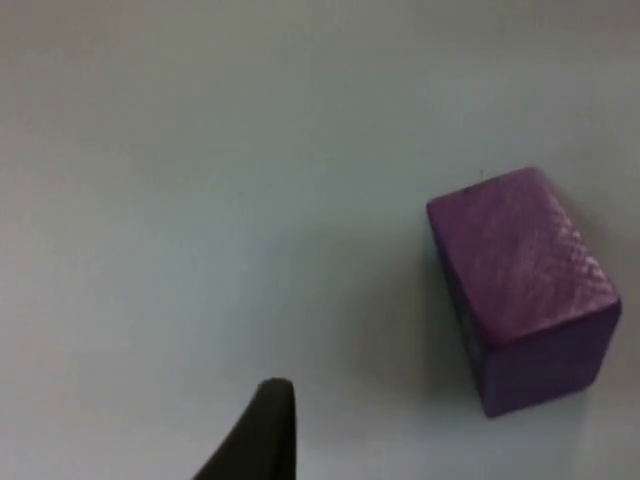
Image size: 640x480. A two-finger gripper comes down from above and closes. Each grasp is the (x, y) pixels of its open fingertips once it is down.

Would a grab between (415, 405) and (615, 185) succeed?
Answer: Yes

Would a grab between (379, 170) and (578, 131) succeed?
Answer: No

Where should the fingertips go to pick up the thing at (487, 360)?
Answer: [[405, 330], [610, 272]]

